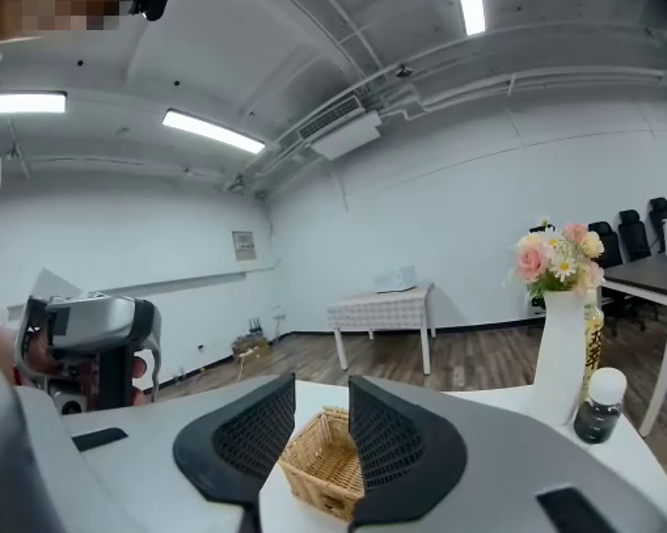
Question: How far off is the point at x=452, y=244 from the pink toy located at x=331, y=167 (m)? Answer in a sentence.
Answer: There isn't a pink toy in this view.

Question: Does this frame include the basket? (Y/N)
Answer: Y

